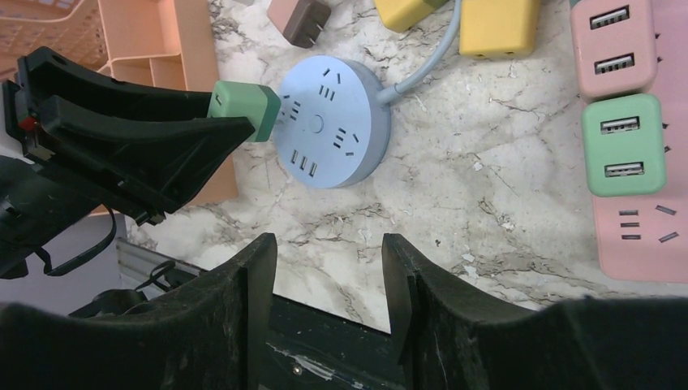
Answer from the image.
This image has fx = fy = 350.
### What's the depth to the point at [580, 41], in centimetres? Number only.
14.3

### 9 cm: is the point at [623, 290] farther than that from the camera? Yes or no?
yes

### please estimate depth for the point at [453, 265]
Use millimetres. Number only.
268

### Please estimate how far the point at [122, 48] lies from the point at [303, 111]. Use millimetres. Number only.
239

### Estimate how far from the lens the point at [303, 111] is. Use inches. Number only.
11.7

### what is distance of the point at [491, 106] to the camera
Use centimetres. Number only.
23.5

